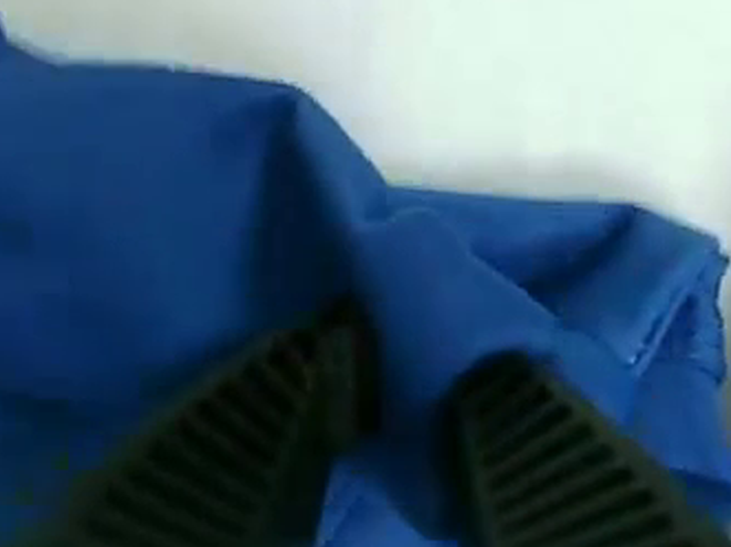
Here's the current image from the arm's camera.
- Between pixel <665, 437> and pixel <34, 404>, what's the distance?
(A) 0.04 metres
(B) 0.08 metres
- (B) 0.08 metres
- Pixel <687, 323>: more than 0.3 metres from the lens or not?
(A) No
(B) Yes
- (A) No
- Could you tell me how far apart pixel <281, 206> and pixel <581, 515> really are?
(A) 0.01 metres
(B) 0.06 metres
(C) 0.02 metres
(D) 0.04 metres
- (B) 0.06 metres
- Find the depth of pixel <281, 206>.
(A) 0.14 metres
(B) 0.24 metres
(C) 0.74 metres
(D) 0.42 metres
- (A) 0.14 metres
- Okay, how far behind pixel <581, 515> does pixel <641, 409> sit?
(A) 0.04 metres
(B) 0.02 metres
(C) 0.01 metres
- (A) 0.04 metres
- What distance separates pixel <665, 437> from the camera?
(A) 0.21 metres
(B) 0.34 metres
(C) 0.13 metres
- (C) 0.13 metres
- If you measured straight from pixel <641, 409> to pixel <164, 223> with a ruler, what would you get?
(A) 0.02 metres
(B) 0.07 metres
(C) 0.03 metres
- (B) 0.07 metres
